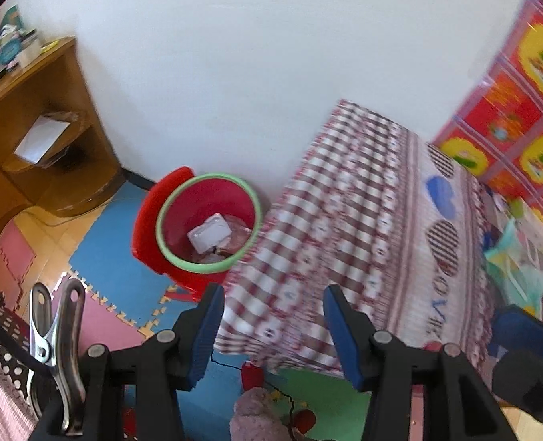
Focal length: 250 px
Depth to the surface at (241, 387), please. About 78.0 centimeters
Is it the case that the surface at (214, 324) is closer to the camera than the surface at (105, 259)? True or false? True
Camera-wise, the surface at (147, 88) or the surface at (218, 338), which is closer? The surface at (218, 338)
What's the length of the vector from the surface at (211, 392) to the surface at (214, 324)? About 92.2 centimeters
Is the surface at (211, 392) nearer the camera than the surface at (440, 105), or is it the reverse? The surface at (440, 105)
